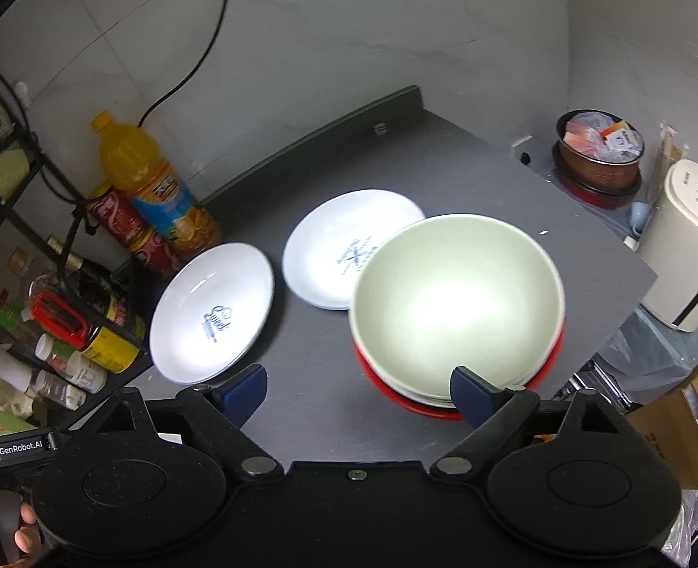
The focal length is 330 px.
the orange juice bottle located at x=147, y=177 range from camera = 36.3 cm
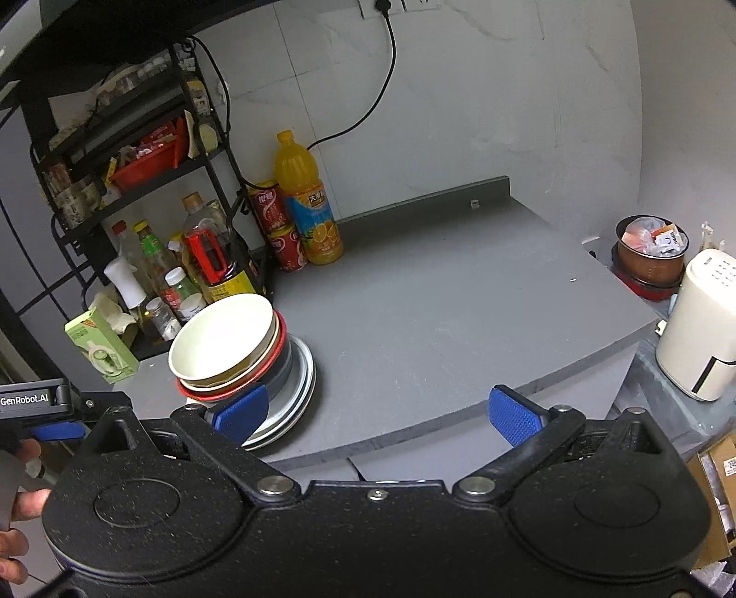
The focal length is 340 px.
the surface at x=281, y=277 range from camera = 71.1 cm
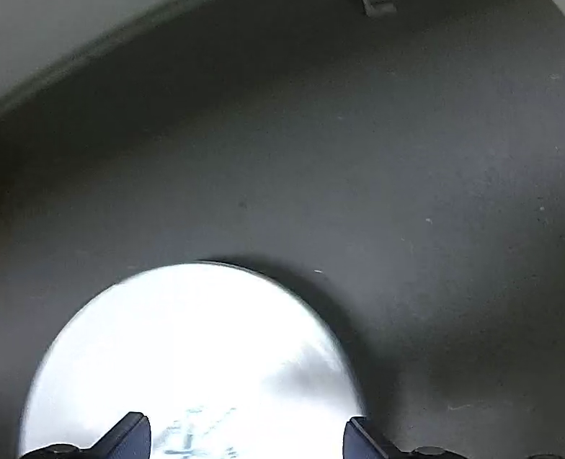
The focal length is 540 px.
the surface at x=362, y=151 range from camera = 27.3 cm
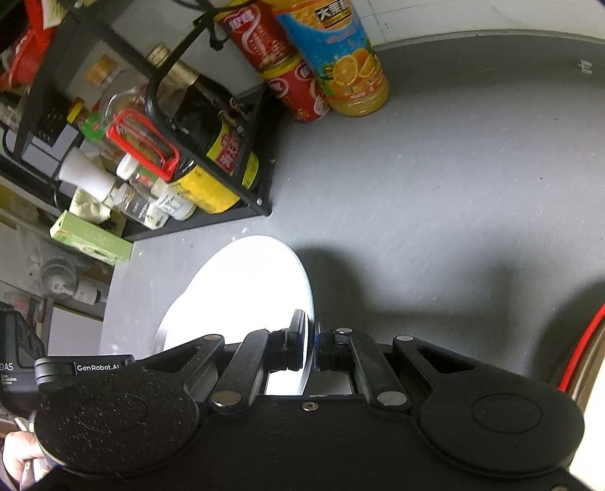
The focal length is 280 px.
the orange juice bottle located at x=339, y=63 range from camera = 24.9 cm
